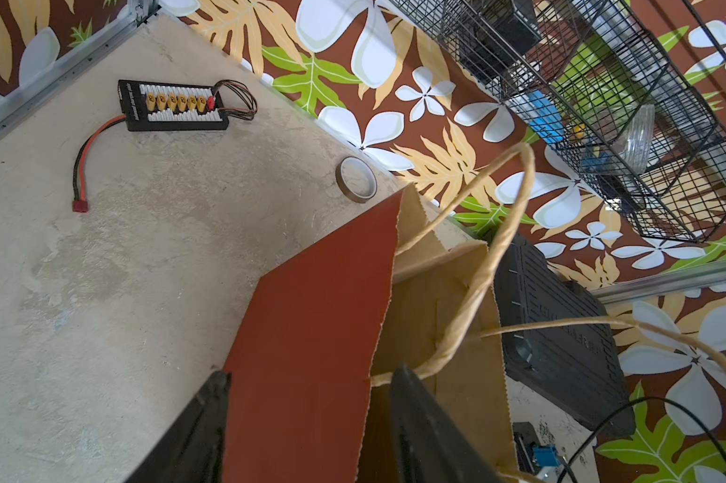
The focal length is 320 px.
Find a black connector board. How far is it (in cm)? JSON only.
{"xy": [149, 100], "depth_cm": 43.3}
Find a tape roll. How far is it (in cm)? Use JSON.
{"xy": [352, 166], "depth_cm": 61.6}
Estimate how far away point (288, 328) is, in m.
0.270
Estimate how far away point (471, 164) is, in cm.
64.5
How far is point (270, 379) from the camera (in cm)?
24.2
